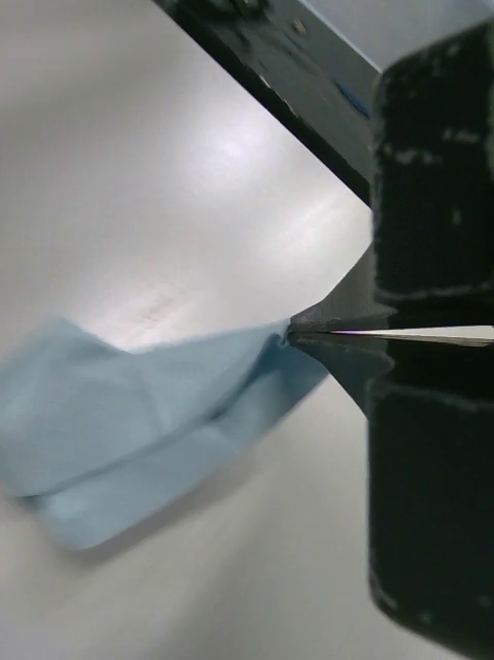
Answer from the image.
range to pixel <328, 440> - 18.0 centimeters.
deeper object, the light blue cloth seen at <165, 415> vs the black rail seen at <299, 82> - The black rail.
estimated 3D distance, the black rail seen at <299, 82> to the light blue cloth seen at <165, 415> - 27.2 centimeters.
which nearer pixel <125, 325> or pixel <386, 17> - Pixel <125, 325>.
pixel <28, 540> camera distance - 13.1 centimeters.
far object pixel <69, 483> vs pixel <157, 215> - Pixel <157, 215>.
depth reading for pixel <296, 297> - 21.1 centimeters.
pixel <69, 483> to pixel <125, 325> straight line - 6.7 centimeters.
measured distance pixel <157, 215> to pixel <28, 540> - 15.0 centimeters.
